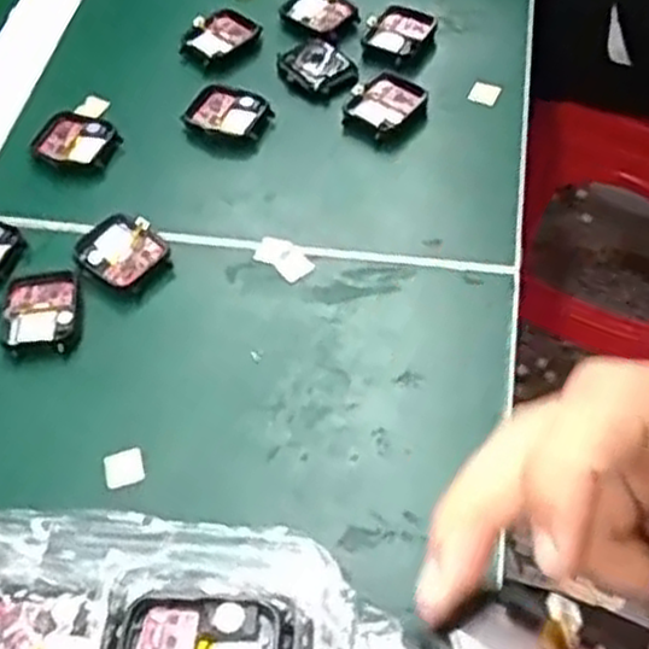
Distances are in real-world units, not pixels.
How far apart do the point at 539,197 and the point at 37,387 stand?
30.77 inches

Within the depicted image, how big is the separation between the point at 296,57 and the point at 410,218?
0.467 feet

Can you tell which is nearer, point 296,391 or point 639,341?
point 296,391

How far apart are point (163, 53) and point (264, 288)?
0.202 m

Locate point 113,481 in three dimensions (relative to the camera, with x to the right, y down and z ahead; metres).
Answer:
(-0.091, 0.068, 0.400)

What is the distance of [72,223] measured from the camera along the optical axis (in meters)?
0.480

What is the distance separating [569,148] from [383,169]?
58.4 cm

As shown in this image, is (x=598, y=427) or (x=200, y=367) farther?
(x=200, y=367)

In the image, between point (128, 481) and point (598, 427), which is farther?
point (128, 481)

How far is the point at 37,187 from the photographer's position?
50.0cm

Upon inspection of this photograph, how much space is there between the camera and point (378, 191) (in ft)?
1.586

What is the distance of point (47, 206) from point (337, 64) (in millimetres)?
187

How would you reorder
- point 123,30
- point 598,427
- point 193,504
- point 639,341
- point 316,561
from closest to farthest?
point 598,427
point 316,561
point 193,504
point 123,30
point 639,341

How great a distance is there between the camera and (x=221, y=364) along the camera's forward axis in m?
0.430

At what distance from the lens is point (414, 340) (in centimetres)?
43.0

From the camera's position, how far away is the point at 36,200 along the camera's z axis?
495mm

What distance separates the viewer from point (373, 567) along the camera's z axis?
37.4 centimetres

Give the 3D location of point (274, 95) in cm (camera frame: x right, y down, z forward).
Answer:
(-2.9, -13.4, 52.6)

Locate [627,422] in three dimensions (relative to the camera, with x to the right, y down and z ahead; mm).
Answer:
(65, 21, 197)

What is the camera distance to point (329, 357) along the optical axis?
429 mm

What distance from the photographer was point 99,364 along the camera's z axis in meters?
0.432

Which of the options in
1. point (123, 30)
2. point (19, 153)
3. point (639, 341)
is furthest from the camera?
point (639, 341)

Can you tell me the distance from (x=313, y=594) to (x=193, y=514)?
0.127 metres
